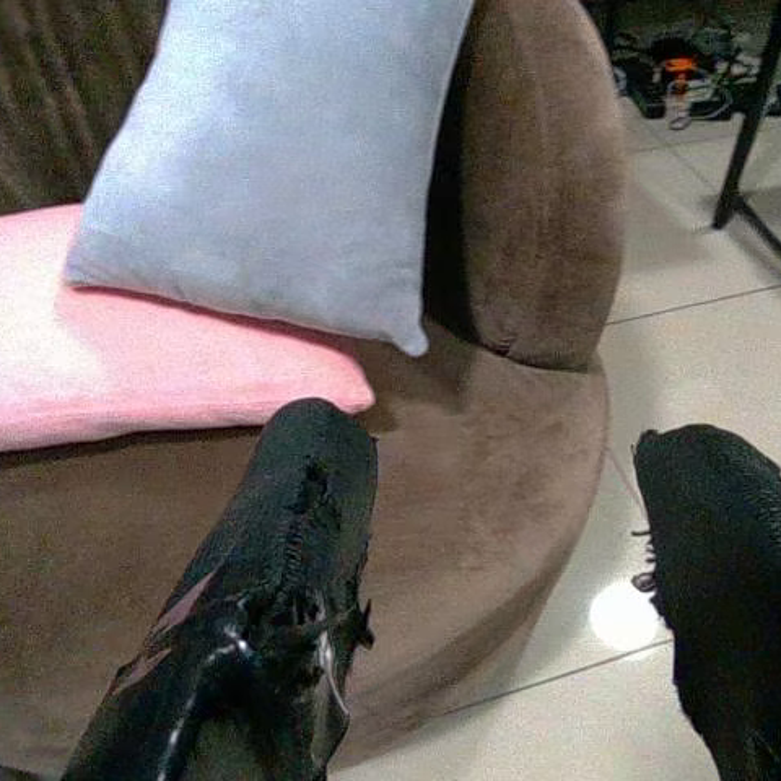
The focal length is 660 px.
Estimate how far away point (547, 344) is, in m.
0.628
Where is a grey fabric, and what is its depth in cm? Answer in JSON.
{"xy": [259, 187], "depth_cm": 46.1}
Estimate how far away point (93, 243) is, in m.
0.484
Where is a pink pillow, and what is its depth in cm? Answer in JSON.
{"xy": [46, 362], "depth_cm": 49.6}
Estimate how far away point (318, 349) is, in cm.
52.9
